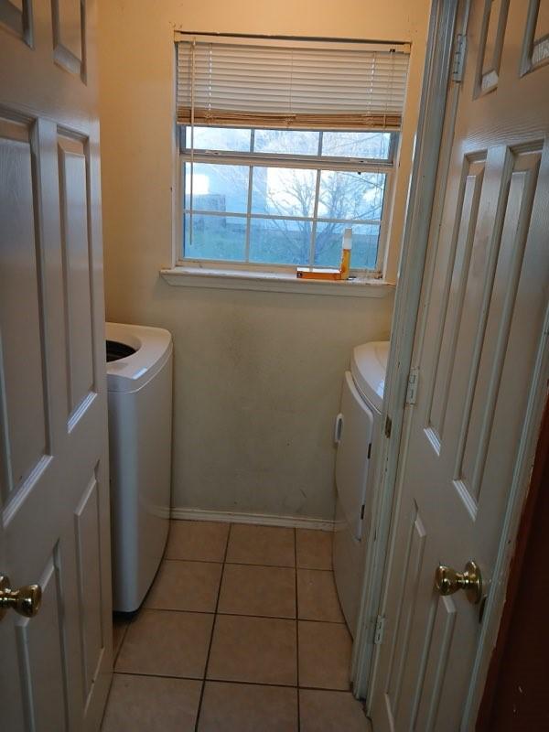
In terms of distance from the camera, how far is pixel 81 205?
116cm

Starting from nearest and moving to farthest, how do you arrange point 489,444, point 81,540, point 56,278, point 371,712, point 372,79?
point 489,444 → point 56,278 → point 81,540 → point 371,712 → point 372,79

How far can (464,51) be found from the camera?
1.11 metres

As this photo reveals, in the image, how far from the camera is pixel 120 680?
172 cm

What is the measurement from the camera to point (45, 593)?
3.36 ft

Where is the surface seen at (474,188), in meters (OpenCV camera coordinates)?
(0.37, -0.33, 1.01)

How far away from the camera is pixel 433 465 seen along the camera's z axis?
3.76 feet

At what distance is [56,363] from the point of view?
3.37ft

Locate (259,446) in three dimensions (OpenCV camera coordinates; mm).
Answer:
(-68, 362, 2439)

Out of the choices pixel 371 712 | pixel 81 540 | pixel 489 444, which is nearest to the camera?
pixel 489 444

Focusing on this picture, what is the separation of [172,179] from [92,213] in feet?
3.11

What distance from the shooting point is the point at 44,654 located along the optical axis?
1.03 meters

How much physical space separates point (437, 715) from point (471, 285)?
809mm

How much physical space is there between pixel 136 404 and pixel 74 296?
668 millimetres

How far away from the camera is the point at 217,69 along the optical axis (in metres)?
2.01

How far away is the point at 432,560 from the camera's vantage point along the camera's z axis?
1117mm

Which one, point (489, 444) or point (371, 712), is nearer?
point (489, 444)

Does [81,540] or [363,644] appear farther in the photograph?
[363,644]

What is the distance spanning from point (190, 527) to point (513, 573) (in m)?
2.00

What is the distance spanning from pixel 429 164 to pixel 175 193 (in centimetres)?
121

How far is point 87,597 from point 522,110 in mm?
1360

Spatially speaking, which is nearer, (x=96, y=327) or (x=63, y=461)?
(x=63, y=461)

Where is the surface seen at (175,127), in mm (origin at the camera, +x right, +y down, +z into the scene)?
(-379, -910, 2082)
